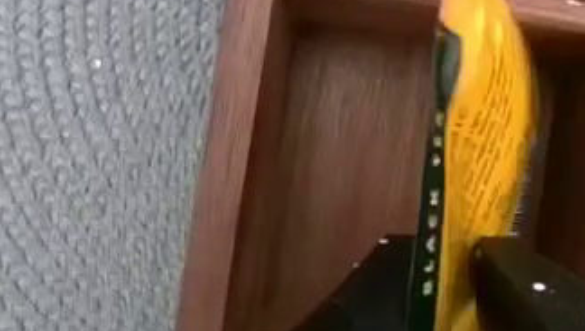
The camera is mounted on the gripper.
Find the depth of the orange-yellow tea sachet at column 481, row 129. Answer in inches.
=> Approximately 3.3in.
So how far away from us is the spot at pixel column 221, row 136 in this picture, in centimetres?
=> Somewhere near 10.7cm.
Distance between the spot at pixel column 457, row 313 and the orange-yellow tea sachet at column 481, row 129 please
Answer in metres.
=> Just about 0.029m.
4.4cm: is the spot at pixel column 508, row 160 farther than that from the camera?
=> yes
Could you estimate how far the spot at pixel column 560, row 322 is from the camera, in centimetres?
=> It's roughly 6.6cm from the lens.
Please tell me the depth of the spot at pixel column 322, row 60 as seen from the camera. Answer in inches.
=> The spot at pixel column 322, row 60 sits about 5.6in away.
